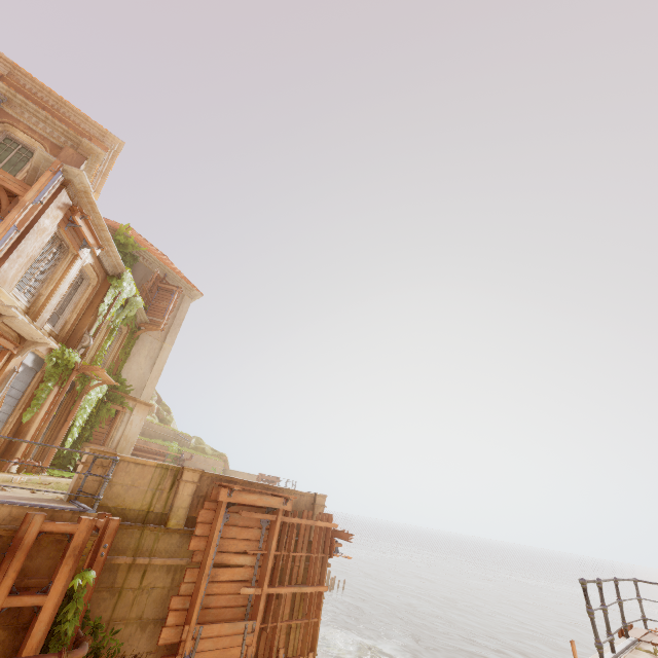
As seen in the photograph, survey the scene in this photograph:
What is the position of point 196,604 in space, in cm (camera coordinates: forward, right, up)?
(825, -331, -690)

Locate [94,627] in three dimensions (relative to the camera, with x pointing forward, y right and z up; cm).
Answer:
(716, -511, -650)

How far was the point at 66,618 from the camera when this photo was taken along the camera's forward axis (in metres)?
5.43

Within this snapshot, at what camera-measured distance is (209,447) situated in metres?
37.2

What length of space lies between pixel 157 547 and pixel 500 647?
36976 millimetres

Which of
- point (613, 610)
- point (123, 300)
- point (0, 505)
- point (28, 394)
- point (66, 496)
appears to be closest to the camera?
point (0, 505)

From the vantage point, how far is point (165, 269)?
2186 centimetres

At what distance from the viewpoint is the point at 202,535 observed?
901 cm

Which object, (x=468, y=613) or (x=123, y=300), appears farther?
(x=468, y=613)

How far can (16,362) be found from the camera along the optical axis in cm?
1105

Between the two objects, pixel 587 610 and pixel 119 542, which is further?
pixel 119 542

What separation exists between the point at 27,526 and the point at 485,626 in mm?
46946

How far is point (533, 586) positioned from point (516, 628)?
174ft

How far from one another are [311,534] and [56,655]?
7.78 m

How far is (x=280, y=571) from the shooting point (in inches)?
415

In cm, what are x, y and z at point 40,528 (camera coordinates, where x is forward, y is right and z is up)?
(543, -476, -330)

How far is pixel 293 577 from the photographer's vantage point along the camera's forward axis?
10.7 meters

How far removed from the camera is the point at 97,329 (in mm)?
14648

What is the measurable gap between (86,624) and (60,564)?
292cm

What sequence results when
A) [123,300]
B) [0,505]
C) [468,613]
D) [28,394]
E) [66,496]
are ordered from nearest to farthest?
[0,505], [66,496], [28,394], [123,300], [468,613]

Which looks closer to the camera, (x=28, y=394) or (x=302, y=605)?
(x=302, y=605)

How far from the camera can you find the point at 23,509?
5598 mm

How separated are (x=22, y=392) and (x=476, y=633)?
42761 millimetres
